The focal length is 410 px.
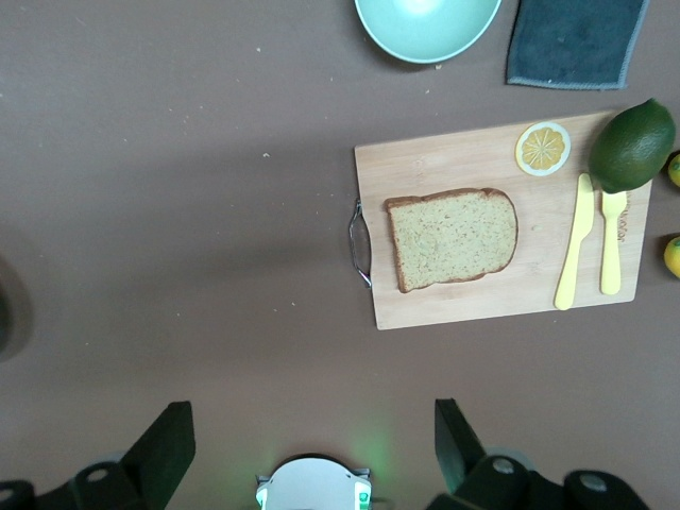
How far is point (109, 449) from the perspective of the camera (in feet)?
2.101

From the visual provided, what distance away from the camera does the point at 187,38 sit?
419 millimetres

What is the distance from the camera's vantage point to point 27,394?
0.600m

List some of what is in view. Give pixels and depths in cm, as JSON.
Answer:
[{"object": "cutting board", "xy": [540, 234], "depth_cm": 49.2}]

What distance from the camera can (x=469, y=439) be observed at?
0.118 meters

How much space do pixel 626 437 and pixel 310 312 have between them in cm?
52.1

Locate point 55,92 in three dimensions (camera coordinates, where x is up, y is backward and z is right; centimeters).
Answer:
(17.7, -44.0, -31.0)

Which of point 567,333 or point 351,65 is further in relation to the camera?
point 567,333

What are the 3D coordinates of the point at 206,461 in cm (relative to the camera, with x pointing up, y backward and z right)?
(-32.6, -64.9, -21.6)

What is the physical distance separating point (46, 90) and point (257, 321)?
0.354 metres

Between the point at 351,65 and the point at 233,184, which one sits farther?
the point at 233,184

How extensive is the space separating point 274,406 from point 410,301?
25.9 centimetres

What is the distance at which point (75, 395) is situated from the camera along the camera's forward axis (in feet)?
1.965

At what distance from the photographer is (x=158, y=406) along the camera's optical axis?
0.605 meters

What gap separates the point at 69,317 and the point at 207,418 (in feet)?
0.786

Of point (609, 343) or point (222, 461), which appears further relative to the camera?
point (222, 461)

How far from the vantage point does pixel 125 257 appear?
1.686ft

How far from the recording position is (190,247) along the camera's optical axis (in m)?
0.508
